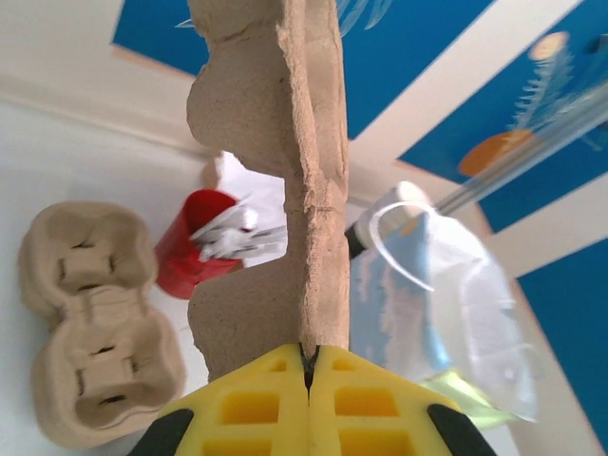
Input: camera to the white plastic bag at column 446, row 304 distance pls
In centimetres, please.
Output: 47.2 centimetres, roughly.
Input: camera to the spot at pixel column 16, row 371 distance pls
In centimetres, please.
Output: 34.4 centimetres, roughly.
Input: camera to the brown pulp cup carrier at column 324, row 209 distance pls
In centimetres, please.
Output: 10.4 centimetres, roughly.
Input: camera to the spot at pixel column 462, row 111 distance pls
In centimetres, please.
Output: 69.0 centimetres, roughly.
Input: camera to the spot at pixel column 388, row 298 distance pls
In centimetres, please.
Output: 38.3 centimetres, roughly.
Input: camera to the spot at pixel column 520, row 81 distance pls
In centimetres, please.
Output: 65.3 centimetres, roughly.
